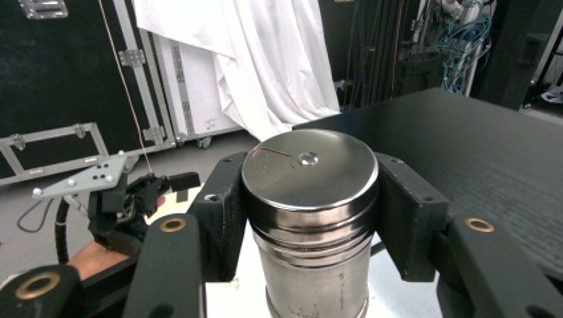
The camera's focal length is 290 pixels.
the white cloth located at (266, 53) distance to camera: 174.7 cm
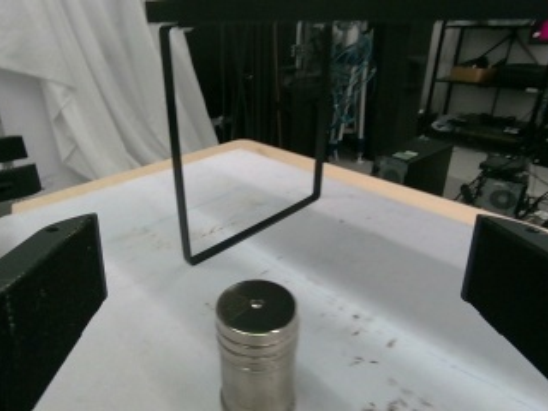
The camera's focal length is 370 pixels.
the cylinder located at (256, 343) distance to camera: 16.8 cm
